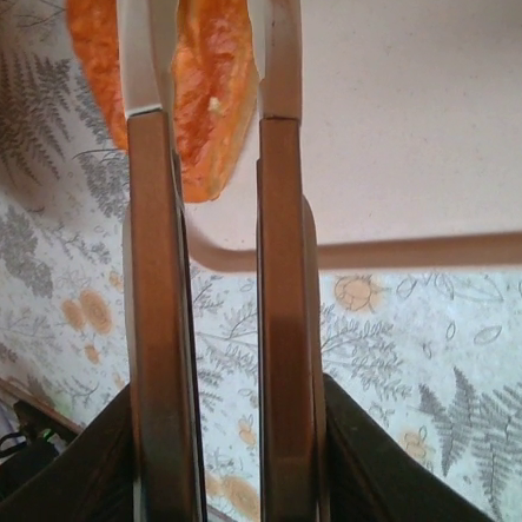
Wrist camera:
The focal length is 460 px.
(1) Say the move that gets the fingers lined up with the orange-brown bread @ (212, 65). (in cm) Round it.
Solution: 1cm left, 5cm up
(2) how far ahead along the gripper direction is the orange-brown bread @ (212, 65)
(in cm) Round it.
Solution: 12cm
